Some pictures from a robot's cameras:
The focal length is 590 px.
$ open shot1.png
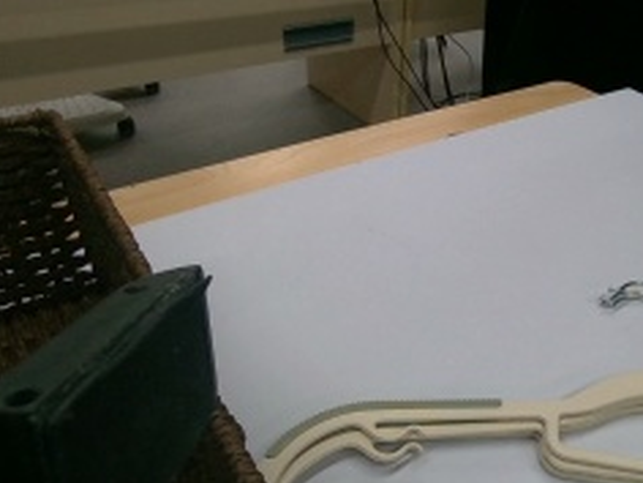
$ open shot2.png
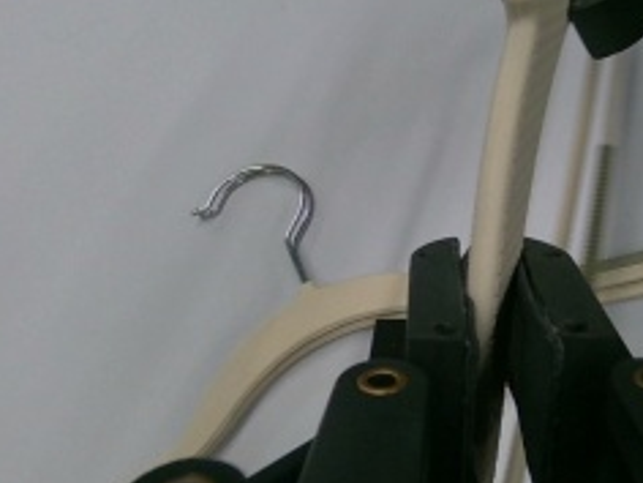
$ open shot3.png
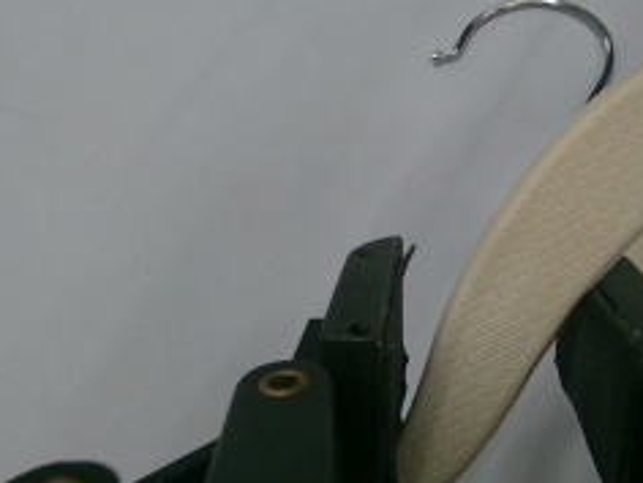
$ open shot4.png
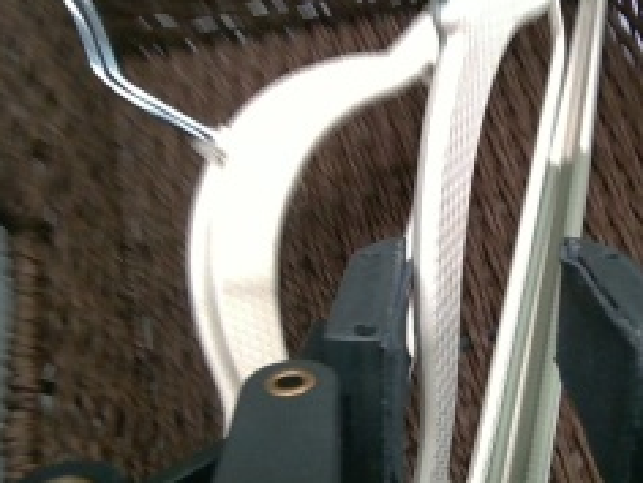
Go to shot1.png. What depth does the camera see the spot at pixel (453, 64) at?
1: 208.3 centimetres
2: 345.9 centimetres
1
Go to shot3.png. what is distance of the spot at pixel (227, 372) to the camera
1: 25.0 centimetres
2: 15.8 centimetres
2
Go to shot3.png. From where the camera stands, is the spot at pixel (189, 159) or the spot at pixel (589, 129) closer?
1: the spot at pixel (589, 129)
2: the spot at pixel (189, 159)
1
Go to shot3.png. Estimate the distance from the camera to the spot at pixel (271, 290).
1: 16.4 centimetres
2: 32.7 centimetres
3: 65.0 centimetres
1
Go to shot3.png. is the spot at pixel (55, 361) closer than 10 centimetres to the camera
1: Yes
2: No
2
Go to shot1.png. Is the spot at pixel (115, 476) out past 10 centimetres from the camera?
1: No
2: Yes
1
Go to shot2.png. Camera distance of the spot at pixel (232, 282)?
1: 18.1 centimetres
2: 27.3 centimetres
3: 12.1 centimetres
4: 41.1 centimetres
2
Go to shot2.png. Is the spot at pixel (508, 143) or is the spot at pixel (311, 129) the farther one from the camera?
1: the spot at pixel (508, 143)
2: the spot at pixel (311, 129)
2
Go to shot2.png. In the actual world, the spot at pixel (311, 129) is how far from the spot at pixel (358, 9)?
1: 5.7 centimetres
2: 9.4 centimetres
2
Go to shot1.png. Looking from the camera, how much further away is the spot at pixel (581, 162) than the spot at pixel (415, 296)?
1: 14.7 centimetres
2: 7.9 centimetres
1
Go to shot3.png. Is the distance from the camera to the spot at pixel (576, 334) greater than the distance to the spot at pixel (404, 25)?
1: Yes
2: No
2
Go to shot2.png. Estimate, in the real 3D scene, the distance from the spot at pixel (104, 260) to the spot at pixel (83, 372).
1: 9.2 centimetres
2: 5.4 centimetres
2
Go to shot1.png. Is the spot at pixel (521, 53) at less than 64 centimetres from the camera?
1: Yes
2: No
2
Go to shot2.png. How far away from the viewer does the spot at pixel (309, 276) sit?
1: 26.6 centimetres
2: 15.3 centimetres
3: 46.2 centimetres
1
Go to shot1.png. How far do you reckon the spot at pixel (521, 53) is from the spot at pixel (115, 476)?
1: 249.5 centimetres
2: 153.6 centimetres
2
